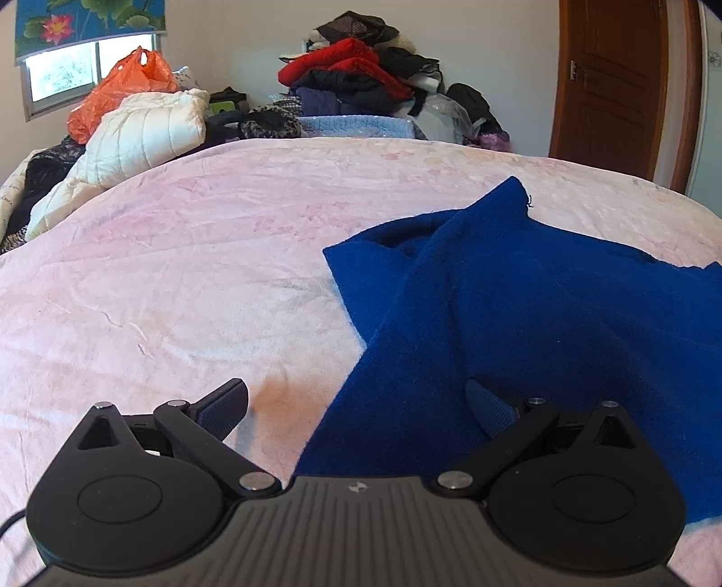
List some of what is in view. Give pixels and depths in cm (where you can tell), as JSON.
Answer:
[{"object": "bright window", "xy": [63, 72]}, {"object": "pink bedsheet", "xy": [181, 289], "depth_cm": 22.7}, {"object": "wooden door", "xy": [614, 86]}, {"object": "pale wall", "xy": [243, 53], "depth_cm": 198.7}, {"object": "blue sweater", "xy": [542, 325], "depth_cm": 15.9}]

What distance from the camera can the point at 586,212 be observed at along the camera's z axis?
349 mm

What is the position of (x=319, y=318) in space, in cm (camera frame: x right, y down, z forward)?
(-2.3, 1.0, 20.3)

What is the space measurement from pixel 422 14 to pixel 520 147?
113.8cm

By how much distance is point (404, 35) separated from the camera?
1.704 metres

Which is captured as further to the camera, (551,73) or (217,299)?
(551,73)

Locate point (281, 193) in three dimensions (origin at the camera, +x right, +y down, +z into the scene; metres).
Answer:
(-0.088, -0.125, 0.370)

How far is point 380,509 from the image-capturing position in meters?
0.053

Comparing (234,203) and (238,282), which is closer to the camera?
(238,282)

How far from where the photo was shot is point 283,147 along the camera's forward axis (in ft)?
1.823

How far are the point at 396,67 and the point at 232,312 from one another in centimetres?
181.2

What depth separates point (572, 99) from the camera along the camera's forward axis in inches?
63.55

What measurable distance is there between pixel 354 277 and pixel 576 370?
133mm

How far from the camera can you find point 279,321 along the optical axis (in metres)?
0.201

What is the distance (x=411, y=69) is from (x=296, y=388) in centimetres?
189.9

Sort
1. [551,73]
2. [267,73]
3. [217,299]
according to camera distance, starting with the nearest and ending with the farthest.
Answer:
[217,299] → [551,73] → [267,73]

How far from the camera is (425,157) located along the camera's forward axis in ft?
1.634

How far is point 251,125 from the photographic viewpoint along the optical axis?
0.658 meters
